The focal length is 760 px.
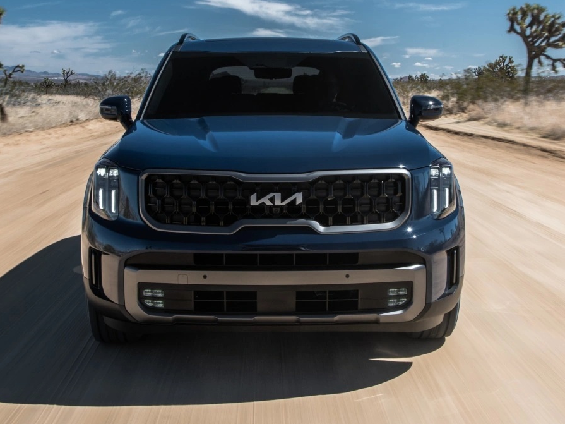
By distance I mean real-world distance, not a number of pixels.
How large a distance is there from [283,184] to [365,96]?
1.81 m

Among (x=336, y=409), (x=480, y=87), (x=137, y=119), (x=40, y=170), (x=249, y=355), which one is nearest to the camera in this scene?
(x=336, y=409)

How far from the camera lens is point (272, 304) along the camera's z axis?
3.28 meters

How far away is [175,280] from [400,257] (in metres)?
0.98

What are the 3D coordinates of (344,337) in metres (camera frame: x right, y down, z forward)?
(0.33, 0.67, 4.05)

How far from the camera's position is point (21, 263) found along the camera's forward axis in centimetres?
563

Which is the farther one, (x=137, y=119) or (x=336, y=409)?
(x=137, y=119)

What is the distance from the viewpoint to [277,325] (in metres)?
3.35

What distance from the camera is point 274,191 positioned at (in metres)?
3.29

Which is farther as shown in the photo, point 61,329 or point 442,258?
point 61,329

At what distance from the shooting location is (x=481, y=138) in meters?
17.5

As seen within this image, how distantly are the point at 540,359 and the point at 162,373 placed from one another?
1.83 m

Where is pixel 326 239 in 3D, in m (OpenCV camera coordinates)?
(0.19, 0.12, 3.22)

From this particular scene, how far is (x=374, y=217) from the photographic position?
3331 mm

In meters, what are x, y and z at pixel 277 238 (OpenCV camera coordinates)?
(-0.02, 0.11, 3.22)

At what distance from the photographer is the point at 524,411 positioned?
10.2 ft

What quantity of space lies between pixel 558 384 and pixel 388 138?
1.37m

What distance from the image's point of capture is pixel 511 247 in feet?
20.2

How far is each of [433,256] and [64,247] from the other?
3694 mm

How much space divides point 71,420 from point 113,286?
616 millimetres

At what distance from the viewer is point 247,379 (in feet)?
11.4

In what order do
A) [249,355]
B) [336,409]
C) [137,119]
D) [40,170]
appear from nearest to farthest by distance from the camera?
1. [336,409]
2. [249,355]
3. [137,119]
4. [40,170]
